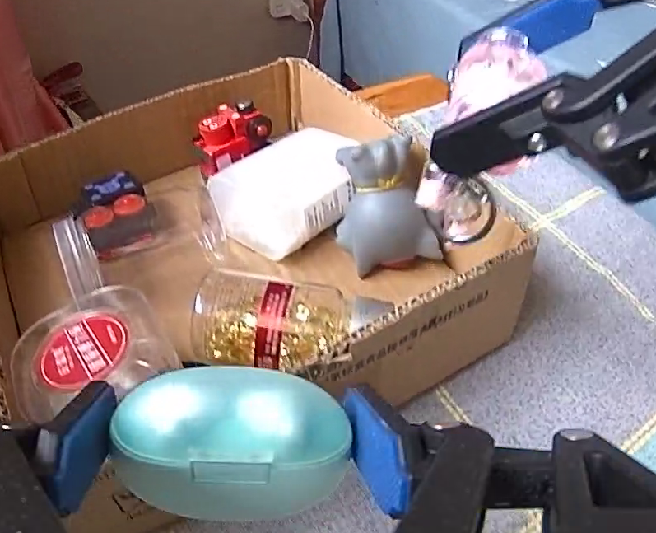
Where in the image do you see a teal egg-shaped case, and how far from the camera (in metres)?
(231,442), 0.125 metres

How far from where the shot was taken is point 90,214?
1.151 ft

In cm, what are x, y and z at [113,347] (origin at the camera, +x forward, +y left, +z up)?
(25.1, 9.1, -3.5)

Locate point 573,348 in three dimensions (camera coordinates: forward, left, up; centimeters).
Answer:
(33.7, -14.4, -4.7)

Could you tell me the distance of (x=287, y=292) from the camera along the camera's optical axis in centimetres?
28.7

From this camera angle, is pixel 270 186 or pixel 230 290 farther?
pixel 270 186

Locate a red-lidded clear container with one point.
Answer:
[83, 356]

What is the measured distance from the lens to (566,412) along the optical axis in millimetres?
306

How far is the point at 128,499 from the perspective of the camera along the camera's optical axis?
0.23m

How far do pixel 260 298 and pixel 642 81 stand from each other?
0.20m

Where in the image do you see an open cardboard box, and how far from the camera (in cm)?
[437,331], 27.6 cm

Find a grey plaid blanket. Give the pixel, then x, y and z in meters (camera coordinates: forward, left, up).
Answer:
[610, 356], at (0.331, -0.167, -0.052)

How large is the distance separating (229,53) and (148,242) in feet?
4.01

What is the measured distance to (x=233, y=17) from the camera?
1.42 meters

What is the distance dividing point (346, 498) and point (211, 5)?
4.432 ft

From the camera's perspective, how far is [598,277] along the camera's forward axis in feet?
1.23

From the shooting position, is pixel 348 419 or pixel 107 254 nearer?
pixel 348 419

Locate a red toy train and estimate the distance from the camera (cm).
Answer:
(231, 133), 39.6 cm

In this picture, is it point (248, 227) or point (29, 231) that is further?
point (29, 231)

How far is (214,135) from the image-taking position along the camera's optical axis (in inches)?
15.35

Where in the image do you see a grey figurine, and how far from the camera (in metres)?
(383, 208), 0.333 metres

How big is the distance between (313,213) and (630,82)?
236mm

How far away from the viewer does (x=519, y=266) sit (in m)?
0.29
